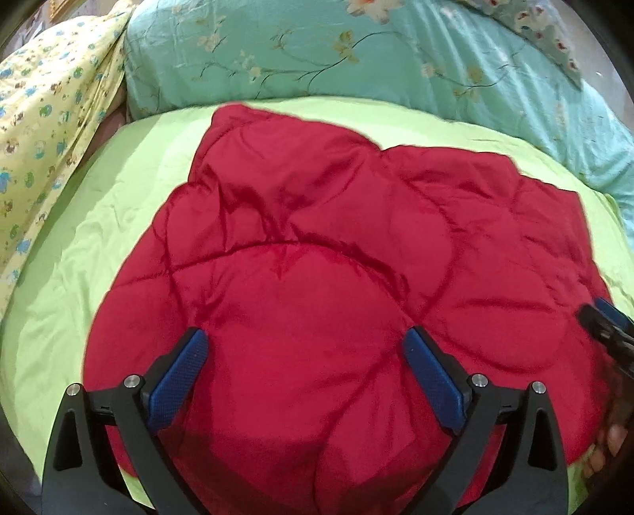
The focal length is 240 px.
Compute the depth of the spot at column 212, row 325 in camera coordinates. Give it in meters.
0.117 metres
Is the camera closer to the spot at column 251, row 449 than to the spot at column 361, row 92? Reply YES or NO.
YES
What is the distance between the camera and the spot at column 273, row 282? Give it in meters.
0.124 metres
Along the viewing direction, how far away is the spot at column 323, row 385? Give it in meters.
0.098 metres
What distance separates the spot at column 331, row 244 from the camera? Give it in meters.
0.136 metres
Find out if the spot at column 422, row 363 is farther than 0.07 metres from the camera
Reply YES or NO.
YES
